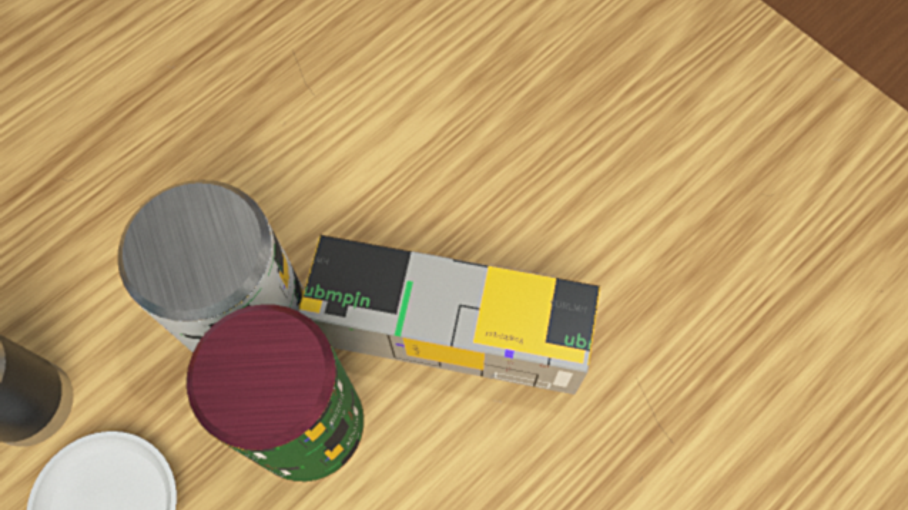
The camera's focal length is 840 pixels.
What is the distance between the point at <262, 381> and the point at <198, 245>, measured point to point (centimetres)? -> 8.0
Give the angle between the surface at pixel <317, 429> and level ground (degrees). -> 89
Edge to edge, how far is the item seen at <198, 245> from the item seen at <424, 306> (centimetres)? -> 0.7
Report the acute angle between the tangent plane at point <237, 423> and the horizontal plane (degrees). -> 0
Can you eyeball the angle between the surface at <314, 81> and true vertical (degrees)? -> 90
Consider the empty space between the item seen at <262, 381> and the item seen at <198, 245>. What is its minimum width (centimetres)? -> 0.7
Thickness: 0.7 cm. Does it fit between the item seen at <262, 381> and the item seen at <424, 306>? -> Yes
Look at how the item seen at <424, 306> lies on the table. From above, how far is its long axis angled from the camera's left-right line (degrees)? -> 11
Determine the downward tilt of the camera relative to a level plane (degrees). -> 68
